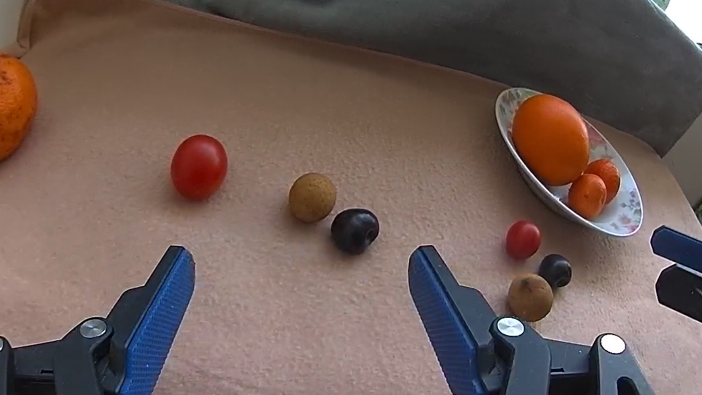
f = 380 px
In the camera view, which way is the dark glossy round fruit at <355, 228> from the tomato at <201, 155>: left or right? Right
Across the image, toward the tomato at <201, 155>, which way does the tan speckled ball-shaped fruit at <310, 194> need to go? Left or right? Left
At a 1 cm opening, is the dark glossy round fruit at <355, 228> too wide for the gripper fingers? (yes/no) Yes
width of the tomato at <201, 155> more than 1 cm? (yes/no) Yes
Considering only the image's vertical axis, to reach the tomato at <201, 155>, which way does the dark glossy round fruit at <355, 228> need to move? Up
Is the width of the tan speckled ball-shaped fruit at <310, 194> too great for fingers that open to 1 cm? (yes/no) Yes
